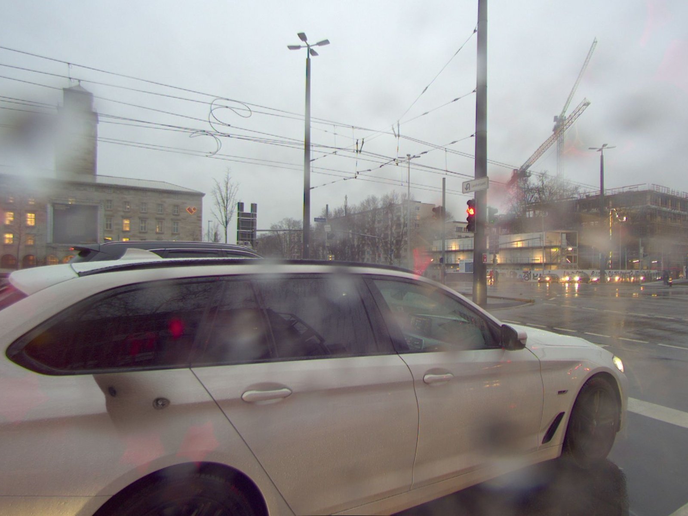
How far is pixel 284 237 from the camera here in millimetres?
2301

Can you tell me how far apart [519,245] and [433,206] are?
69528mm

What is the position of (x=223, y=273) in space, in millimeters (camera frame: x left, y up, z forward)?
(562, -68, 1981)

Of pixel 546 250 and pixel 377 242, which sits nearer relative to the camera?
pixel 377 242

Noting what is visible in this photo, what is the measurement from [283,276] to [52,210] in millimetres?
54262

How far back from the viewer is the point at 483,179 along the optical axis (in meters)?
14.3

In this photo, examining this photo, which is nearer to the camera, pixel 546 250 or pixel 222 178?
pixel 222 178

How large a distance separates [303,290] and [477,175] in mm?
13473

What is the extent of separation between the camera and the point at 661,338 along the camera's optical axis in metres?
7.99

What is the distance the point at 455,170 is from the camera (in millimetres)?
14987

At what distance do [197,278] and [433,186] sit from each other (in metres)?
13.9

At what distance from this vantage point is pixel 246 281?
82.7 inches

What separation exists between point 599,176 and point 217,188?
140ft

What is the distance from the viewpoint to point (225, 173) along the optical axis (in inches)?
873

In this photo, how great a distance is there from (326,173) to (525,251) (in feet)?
210

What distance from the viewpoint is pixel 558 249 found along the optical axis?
76134 millimetres

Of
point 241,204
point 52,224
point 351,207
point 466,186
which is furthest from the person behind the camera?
point 52,224

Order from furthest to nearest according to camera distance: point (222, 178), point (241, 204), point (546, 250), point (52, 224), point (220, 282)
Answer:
point (546, 250) → point (52, 224) → point (241, 204) → point (222, 178) → point (220, 282)

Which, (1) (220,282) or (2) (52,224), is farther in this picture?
(2) (52,224)

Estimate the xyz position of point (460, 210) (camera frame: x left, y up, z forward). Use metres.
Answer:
(-4.12, 1.59, 14.93)

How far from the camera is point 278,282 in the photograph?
7.22 ft

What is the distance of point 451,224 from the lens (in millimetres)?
15085

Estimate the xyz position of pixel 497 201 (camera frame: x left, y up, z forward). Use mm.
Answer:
(-5267, 1861, 14453)
